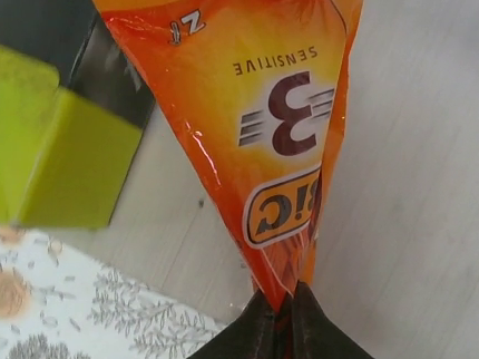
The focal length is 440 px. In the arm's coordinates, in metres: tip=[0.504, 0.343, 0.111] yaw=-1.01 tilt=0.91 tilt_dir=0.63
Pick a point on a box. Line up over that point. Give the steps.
Box: pixel (41, 108)
Where the gripper would land: (291, 287)
Error right in the picture ≈ -0.068 m
Error up in the picture ≈ 0.056 m
Picture right, in the arm's axes = (cos(yaw), sin(yaw)) = (cos(-1.01), sin(-1.01)) = (0.532, -0.847)
Picture up, in the arm's axes = (-sin(yaw), cos(yaw)) = (0.847, 0.532)
Move = error right × picture right + error up × picture up = -0.068 × (0.532, -0.847) + 0.056 × (0.847, 0.532) = (0.011, 0.087) m
Goal = tip + move = (0.504, 0.343) + (0.011, 0.087) = (0.515, 0.430) m
Length of the move = √(0.011² + 0.087²) = 0.088 m
Already lined up (within 0.02 m)? 0.088 ≥ 0.02, so no
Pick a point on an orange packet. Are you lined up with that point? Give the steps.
Orange packet: pixel (240, 47)
Where the gripper would land: (291, 287)
Error right in the picture ≈ -0.006 m
Error up in the picture ≈ 0.063 m
Picture right, in the arm's axes = (cos(yaw), sin(yaw)) = (cos(-1.01), sin(-1.01)) = (0.532, -0.847)
Picture up, in the arm's axes = (-sin(yaw), cos(yaw)) = (0.847, 0.532)
Move = error right × picture right + error up × picture up = -0.006 × (0.532, -0.847) + 0.063 × (0.847, 0.532) = (0.050, 0.039) m
Goal = tip + move = (0.504, 0.343) + (0.050, 0.039) = (0.554, 0.382) m
Length of the move = √(0.050² + 0.039²) = 0.063 m
Lined up (within 0.02 m)? 0.063 ≥ 0.02, so no
